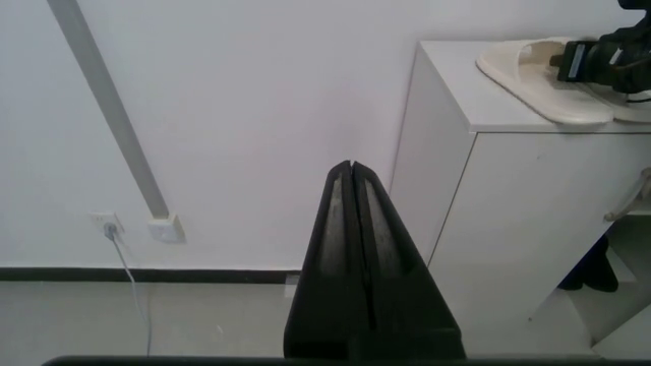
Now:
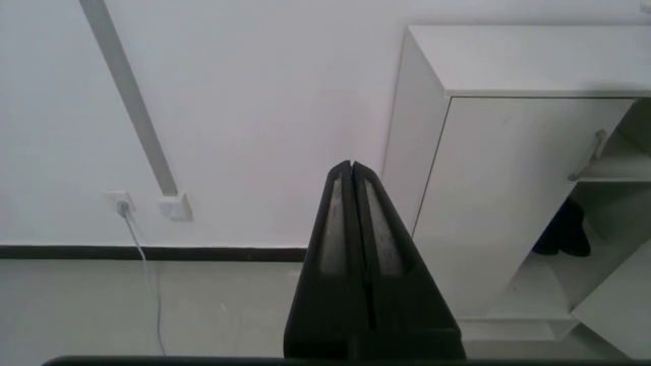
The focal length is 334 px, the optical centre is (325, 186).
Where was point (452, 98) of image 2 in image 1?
[478, 133]
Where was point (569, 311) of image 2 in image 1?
[590, 346]
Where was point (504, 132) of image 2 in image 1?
[535, 170]
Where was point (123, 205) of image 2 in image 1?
[111, 227]
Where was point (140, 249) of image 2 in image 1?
[129, 272]
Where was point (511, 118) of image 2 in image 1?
[545, 155]
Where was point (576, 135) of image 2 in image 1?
[619, 173]
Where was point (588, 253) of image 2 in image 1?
[615, 288]
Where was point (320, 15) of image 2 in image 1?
[322, 29]
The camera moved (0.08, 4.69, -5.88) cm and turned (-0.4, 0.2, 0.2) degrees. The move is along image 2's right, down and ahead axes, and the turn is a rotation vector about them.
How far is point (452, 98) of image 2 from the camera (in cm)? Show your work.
Same point in image 1: (478, 133)
Lens distortion: small
Corrected for the turn = (478, 133) rotated by (0.4, -0.2, -0.2) degrees = (477, 130)
Parallax in y = 130 − 98 = 32 px
Pixels from centre = 130 − 186 = -56 px
Depth = (focal length × move down − pixels from centre × move ahead) / parallax = (334 × 4.69 − (-56) × (-5.88)) / 32 = (1566.46 − 329.28) / 32 = 1237.18 / 32 = 38.7 cm
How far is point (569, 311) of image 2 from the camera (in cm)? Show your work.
Same point in image 1: (590, 346)
Lens distortion: small
Corrected for the turn = (590, 346) rotated by (0.4, -0.2, -0.2) degrees = (588, 342)
Parallax in y = 342 − 311 = 31 px
Pixels from centre = 342 − 186 = 156 px
Depth = (focal length × move down − pixels from centre × move ahead) / parallax = (334 × 4.69 − 156 × (-5.88)) / 31 = (1566.46 − (-917.28)) / 31 = 2483.74 / 31 = 80.1 cm
